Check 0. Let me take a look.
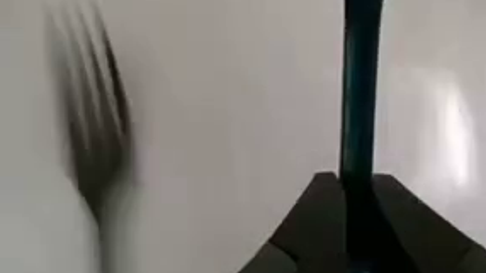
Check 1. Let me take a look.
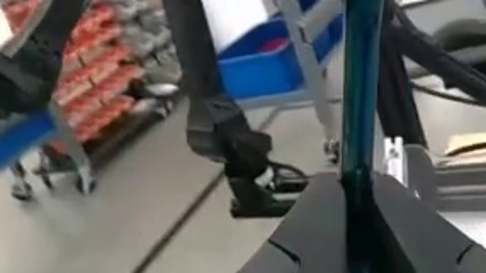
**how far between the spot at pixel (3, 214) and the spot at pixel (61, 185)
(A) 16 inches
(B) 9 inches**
A

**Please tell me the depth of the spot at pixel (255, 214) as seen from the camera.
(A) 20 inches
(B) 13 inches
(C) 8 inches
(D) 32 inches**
D

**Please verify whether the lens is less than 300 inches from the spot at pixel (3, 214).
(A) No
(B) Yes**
B

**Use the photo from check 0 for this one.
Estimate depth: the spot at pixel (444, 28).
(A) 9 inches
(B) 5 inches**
A

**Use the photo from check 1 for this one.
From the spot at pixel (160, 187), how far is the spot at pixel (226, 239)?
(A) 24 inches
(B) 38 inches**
B

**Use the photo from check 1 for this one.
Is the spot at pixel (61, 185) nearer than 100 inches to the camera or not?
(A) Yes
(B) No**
B

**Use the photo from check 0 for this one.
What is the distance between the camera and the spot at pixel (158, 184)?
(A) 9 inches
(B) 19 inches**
A

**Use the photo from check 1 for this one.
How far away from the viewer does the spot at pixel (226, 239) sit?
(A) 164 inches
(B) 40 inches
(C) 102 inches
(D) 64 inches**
C

